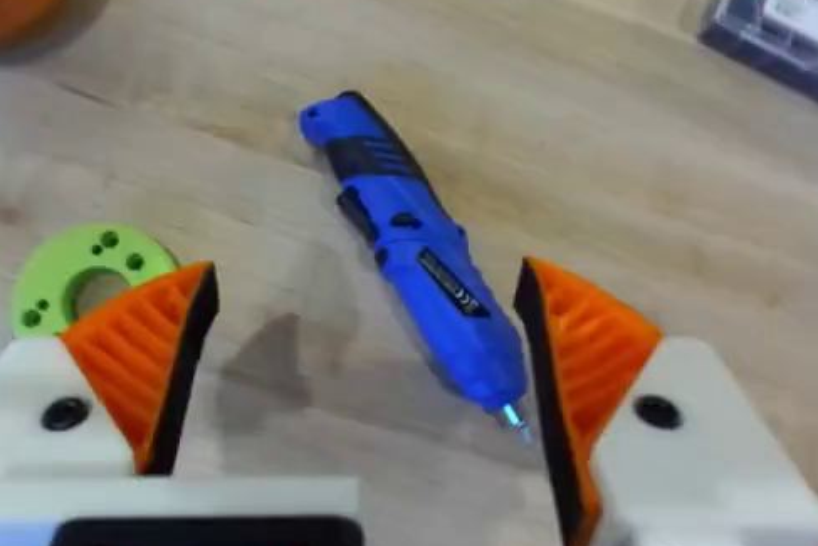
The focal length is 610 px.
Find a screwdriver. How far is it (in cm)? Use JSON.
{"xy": [424, 278], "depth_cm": 33.7}
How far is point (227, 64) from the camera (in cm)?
39.2
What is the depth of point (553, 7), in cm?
43.2
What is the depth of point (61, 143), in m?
0.369
